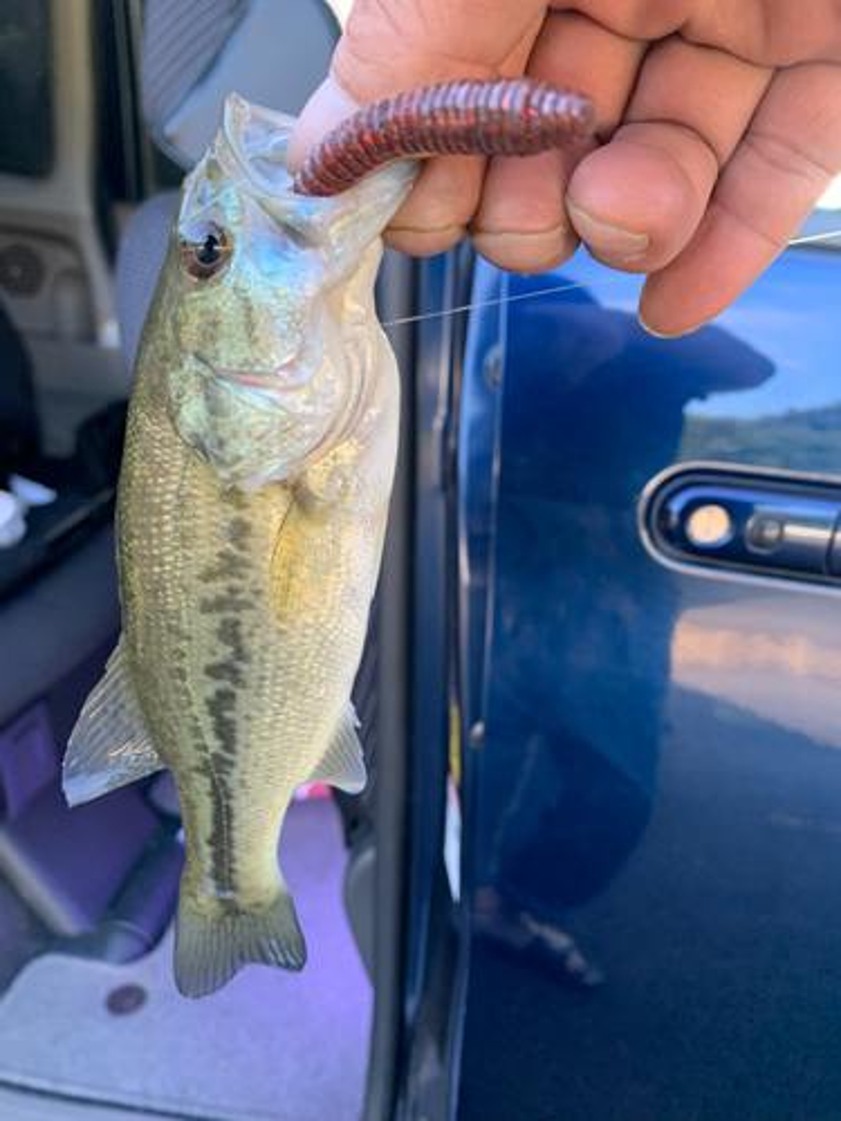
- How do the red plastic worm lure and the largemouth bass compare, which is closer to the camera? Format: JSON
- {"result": "red plastic worm lure"}
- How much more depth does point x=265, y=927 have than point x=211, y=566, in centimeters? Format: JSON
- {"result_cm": 5.4}
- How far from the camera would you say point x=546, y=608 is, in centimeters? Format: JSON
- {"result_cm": 33.2}
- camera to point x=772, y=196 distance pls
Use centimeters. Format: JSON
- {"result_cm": 29.6}
